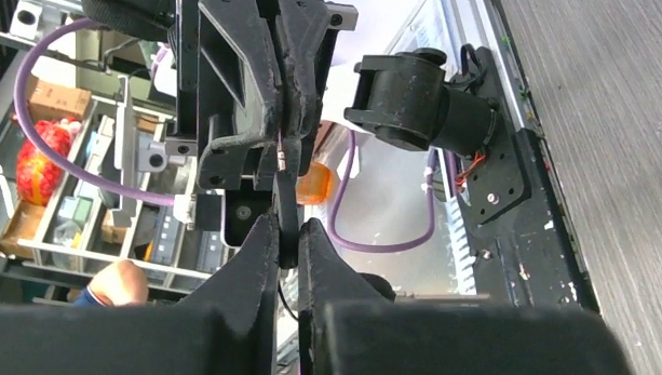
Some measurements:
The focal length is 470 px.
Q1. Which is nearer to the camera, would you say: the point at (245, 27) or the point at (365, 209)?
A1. That would be the point at (245, 27).

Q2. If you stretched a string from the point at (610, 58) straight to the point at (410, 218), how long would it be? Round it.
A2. approx 29cm

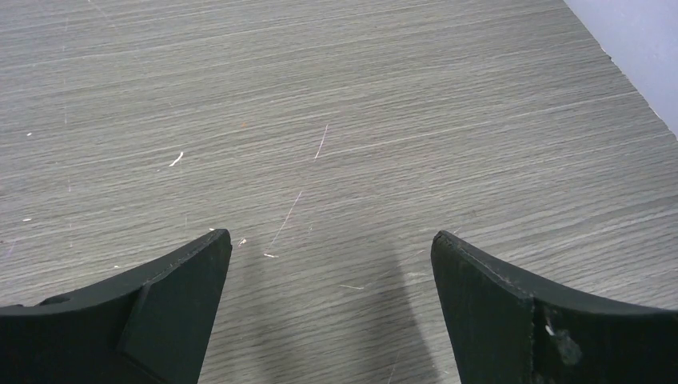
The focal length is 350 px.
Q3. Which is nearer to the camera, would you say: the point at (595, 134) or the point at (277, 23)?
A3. That would be the point at (595, 134).

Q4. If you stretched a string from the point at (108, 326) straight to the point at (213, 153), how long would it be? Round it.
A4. approx 16cm

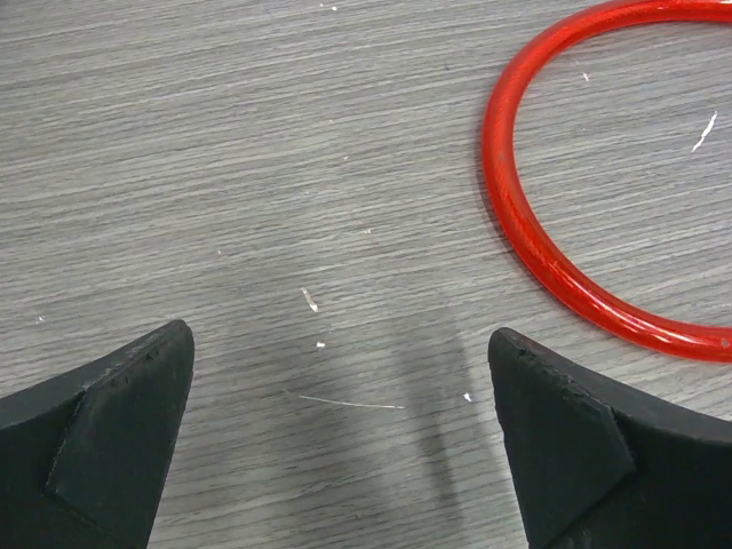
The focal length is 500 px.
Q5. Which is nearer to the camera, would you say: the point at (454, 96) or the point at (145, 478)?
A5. That would be the point at (145, 478).

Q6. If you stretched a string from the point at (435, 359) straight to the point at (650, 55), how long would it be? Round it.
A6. approx 18cm

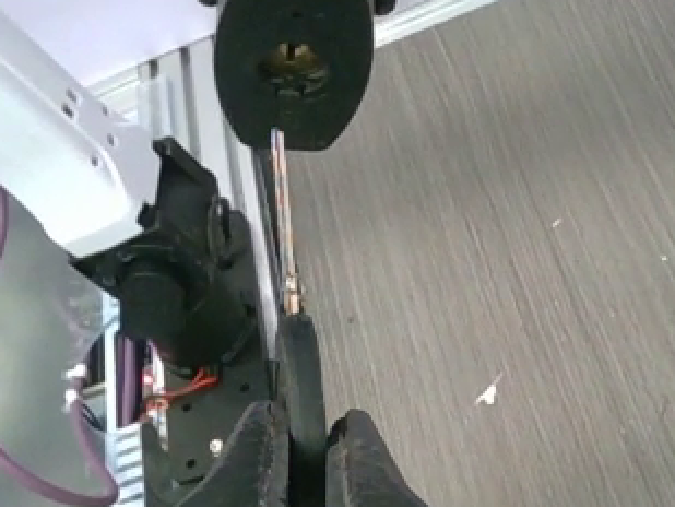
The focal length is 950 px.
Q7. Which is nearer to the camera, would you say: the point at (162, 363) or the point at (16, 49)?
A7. That would be the point at (16, 49).

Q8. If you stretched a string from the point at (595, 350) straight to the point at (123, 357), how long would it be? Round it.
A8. approx 31cm

